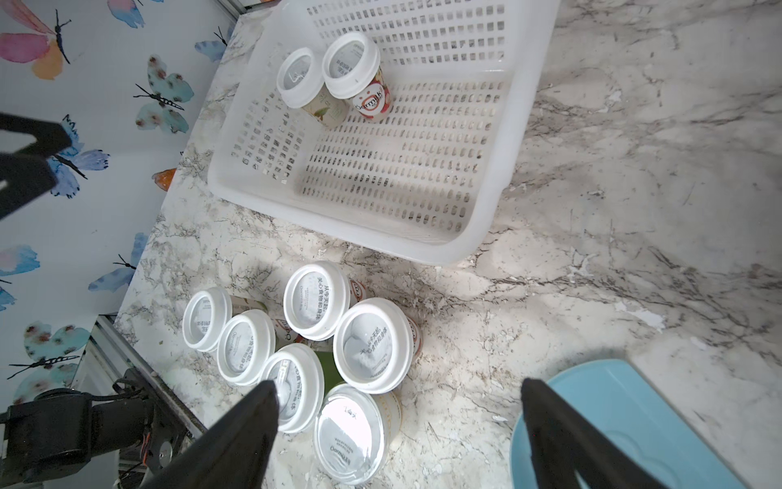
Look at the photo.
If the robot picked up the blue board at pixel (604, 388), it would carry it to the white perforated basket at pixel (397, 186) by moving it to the left in the frame.
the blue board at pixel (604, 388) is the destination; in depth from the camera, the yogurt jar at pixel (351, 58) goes closer
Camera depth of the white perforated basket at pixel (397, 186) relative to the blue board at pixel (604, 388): farther.
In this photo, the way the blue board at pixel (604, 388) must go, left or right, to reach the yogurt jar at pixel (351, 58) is left.
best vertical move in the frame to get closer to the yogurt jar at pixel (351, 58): up
